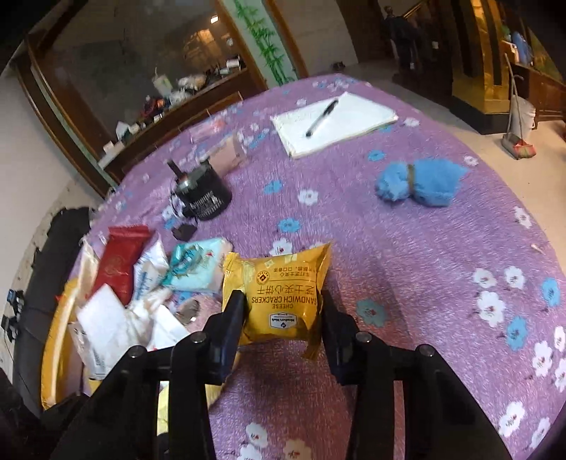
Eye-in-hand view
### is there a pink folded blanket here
no

### What is the Euclidean distance between the spot at [260, 256] and the round table at pixel [406, 255]? I need it in mm.
123 millimetres

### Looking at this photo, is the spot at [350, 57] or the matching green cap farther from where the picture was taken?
I don't see any matching green cap in this image.

### Give the pixel coordinates of the white paper notepad.
[336, 122]

### Give a pixel on a yellow foil cracker packet, and its distance along the optical axis in mm.
[283, 301], 107 millimetres

### Is it the spot at [292, 328] or the spot at [300, 358] that's closer to the camera?
the spot at [292, 328]

### What's nearer the camera in this picture, the spot at [411, 277] or the pale turquoise wrapped pack?
the spot at [411, 277]

